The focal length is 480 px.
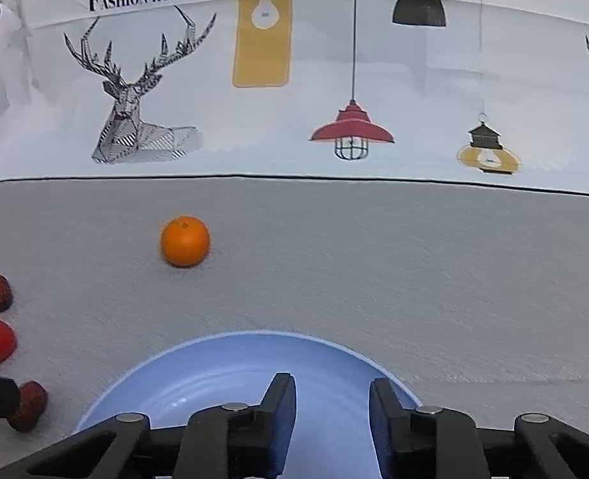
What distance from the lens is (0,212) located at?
423mm

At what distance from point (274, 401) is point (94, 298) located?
0.268 metres

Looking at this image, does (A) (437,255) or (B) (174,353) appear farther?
(A) (437,255)

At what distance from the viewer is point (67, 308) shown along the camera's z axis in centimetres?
32.7

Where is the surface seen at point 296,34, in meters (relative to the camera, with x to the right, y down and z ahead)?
(-0.001, -0.223, 0.489)

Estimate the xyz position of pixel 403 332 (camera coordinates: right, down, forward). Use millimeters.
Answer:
(70, 59, 299)

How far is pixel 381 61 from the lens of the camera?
1.573ft

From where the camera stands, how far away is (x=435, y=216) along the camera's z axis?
0.386m

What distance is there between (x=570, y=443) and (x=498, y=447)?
15 millimetres

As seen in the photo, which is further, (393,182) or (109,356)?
(393,182)

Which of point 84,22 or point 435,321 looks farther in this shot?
point 84,22

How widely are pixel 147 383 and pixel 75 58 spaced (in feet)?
1.485

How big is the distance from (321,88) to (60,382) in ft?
1.226

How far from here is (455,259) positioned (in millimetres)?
347

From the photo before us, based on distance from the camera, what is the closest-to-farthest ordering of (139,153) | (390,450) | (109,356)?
1. (390,450)
2. (109,356)
3. (139,153)

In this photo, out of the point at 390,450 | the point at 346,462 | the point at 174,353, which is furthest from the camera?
the point at 174,353

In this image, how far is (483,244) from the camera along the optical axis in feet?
1.171

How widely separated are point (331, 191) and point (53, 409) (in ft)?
0.929

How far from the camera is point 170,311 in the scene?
323 millimetres

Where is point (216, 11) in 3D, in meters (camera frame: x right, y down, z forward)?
(-0.092, -0.259, 0.498)

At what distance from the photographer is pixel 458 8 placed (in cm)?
45.6

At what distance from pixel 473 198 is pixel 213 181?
236 millimetres

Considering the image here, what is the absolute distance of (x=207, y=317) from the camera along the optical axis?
0.317 m
